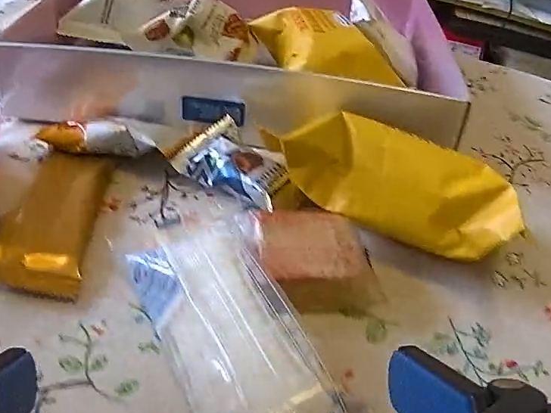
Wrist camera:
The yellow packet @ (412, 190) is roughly four centimetres across.
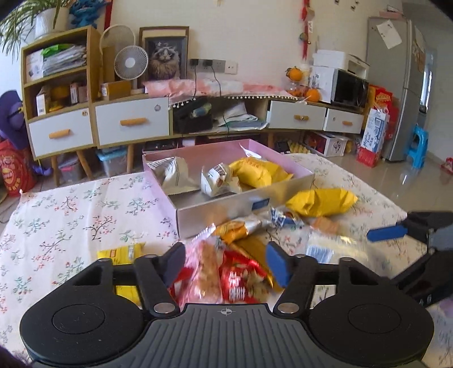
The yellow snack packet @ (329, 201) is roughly four centimetres across.
